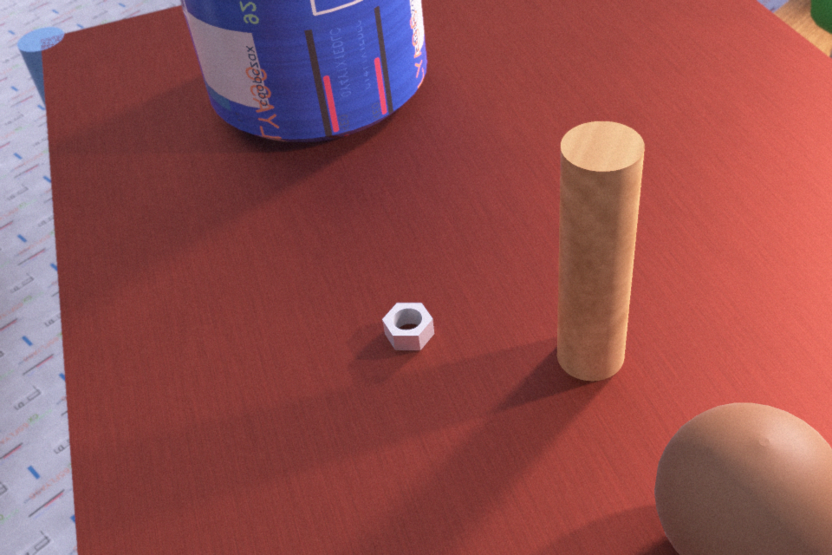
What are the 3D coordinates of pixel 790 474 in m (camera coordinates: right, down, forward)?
(0.076, 0.040, 0.187)

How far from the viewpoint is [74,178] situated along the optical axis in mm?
347

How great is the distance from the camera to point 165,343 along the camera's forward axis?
0.928ft

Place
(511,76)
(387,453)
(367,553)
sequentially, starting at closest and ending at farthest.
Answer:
(367,553)
(387,453)
(511,76)

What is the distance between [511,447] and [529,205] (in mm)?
97

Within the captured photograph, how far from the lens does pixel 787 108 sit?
0.34 metres

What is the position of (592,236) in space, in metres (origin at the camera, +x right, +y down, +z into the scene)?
(0.042, -0.010, 0.220)

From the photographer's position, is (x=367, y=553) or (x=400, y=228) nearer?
(x=367, y=553)

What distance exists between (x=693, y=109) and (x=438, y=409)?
0.528ft

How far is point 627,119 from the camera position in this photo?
1.116 feet

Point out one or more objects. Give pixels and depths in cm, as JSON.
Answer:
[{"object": "nut", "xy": [406, 317], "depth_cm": 27.7}, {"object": "ball", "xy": [746, 485], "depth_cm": 18.8}]

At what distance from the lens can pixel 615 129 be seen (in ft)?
0.71

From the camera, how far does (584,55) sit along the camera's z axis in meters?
0.37

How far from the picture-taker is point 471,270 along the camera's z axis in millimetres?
293

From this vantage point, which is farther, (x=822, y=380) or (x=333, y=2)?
(x=333, y=2)

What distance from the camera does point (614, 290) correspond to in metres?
0.23

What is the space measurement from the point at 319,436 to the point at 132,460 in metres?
0.05

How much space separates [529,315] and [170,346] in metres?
0.11
